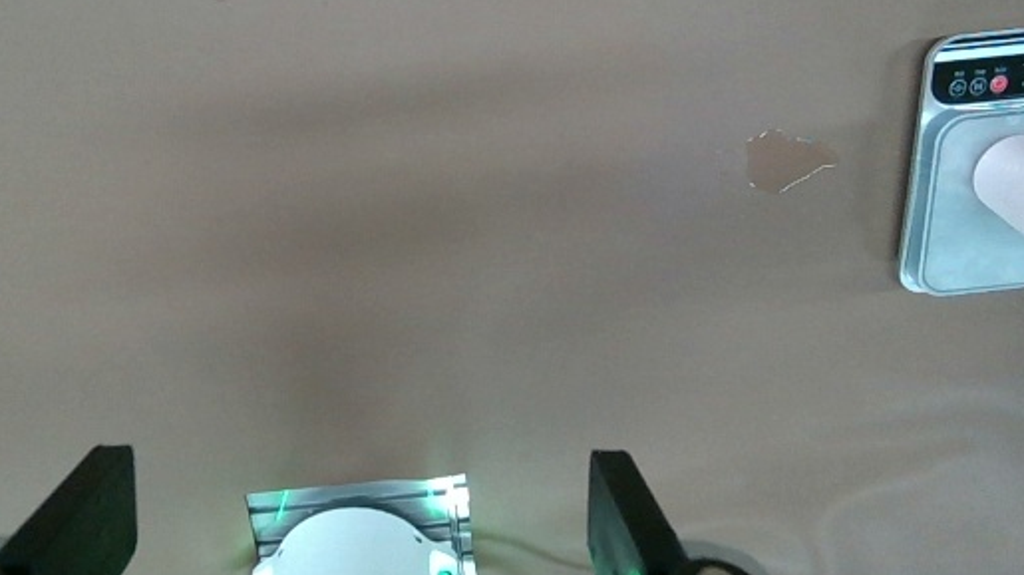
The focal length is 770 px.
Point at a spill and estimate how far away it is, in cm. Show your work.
Pixel: (780, 158)
Edge pixels: (748, 161), (838, 161)
Apparent size = 838 − 748 = 90 px
Actual size ≈ 6.9 cm
Depth = focal length × actual size / apparent size = 770 × 6.9 / 90 = 59.0 cm
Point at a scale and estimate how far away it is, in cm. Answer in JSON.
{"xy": [975, 191], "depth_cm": 55.8}
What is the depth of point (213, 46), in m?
0.54
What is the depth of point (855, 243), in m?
0.61
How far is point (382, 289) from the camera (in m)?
0.61
